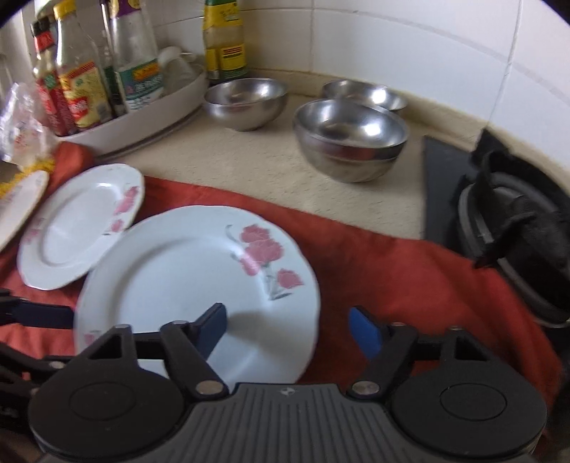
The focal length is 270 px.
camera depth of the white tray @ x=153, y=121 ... 0.291 m
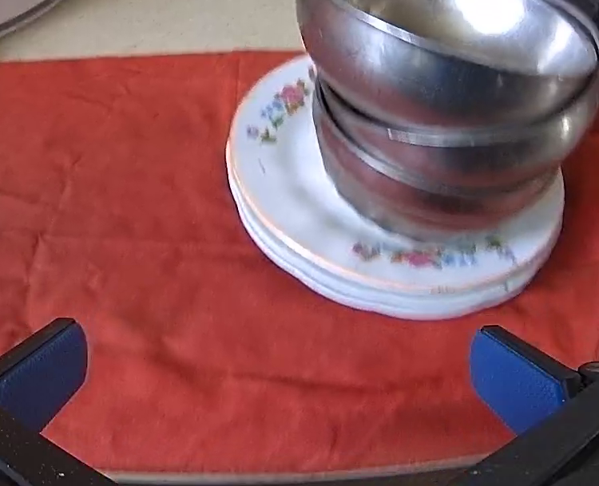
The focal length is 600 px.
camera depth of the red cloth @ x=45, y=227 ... 0.286 m
